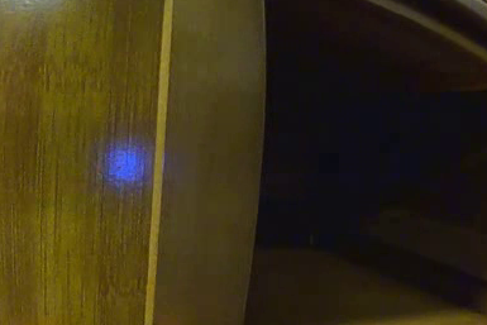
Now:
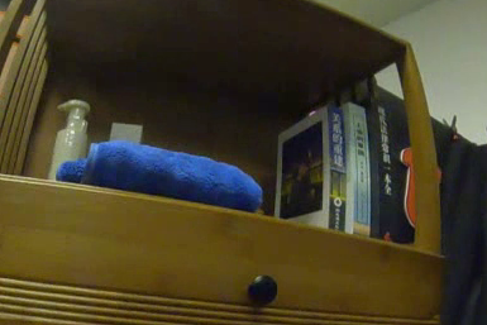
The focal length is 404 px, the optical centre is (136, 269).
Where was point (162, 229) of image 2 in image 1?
out of view
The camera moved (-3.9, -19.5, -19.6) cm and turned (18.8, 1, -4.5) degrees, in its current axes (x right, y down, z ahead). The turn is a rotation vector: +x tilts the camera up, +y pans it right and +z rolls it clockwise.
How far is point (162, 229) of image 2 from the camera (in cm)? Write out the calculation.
Same point in image 1: out of view, so can't triangulate
Depth ≈ 32.0 cm
